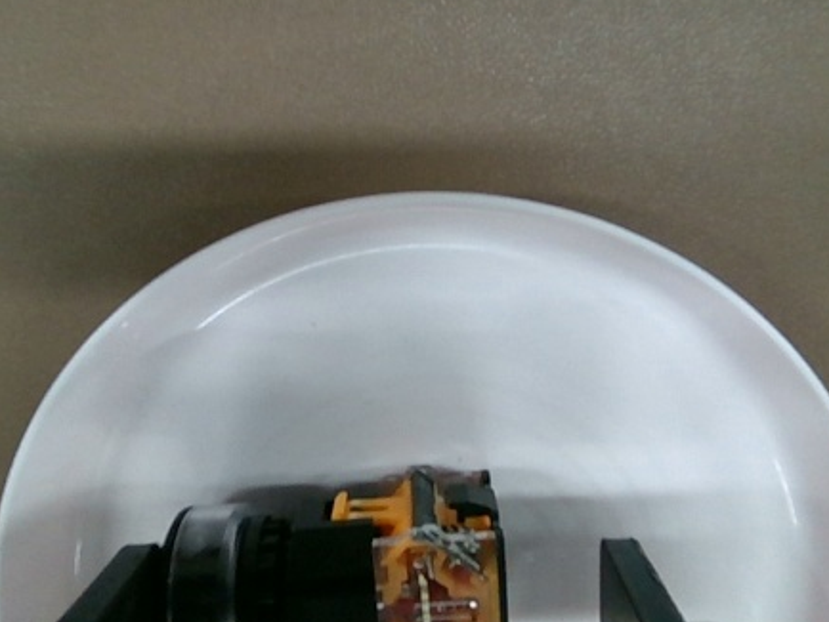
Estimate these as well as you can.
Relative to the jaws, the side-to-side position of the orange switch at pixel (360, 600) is 0.3 cm left.
